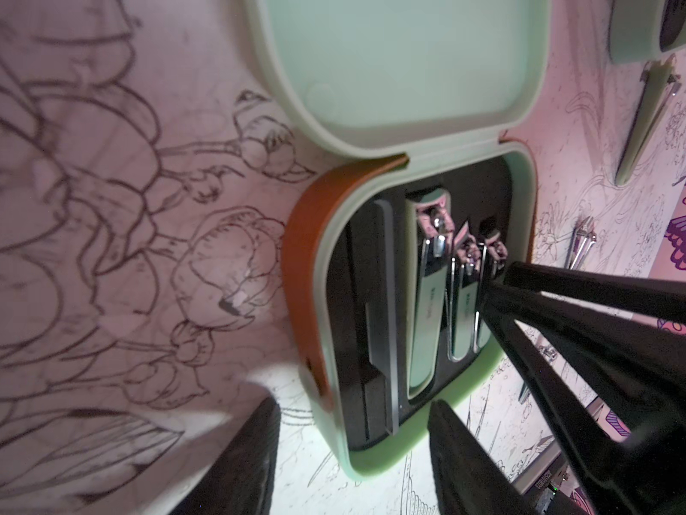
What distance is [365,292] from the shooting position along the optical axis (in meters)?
0.088

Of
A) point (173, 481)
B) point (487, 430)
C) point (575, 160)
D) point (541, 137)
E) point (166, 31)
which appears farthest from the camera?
point (487, 430)

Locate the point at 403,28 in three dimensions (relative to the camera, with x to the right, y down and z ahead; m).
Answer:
(0.015, -0.053, 0.069)

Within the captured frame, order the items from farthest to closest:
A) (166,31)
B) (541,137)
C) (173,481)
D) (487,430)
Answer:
1. (487,430)
2. (541,137)
3. (173,481)
4. (166,31)

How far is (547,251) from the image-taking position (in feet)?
0.634

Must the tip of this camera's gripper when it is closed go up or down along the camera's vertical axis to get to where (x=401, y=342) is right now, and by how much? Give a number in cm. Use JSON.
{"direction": "up", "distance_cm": 2.2}

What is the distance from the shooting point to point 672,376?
0.238ft

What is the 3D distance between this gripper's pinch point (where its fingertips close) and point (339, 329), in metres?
0.031

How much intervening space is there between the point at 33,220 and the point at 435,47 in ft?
0.313

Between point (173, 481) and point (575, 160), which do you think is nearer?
point (173, 481)

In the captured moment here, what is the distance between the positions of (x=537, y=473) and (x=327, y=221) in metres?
0.473

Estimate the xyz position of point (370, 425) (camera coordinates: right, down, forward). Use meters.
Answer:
(0.011, 0.059, 0.109)

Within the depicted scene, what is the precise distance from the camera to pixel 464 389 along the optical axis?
14.3 centimetres

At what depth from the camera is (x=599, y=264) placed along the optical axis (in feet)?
0.903

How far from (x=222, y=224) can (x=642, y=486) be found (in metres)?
0.141

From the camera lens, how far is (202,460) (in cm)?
8.9

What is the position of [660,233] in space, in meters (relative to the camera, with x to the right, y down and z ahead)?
(0.491, -0.035, 0.421)

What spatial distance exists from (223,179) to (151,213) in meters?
0.017

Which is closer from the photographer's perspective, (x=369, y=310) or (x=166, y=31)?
(x=166, y=31)

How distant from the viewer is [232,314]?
0.267 feet

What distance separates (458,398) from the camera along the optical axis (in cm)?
14.0

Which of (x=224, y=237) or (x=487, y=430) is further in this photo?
(x=487, y=430)

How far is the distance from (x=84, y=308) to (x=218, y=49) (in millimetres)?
59

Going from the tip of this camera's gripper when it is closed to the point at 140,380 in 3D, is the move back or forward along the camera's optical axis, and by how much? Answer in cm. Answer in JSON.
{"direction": "back", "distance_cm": 2.2}

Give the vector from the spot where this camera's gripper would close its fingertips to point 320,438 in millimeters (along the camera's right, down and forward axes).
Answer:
(-13, 18, 20)

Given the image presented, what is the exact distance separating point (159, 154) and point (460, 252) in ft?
0.312

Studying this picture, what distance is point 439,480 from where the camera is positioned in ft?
0.280
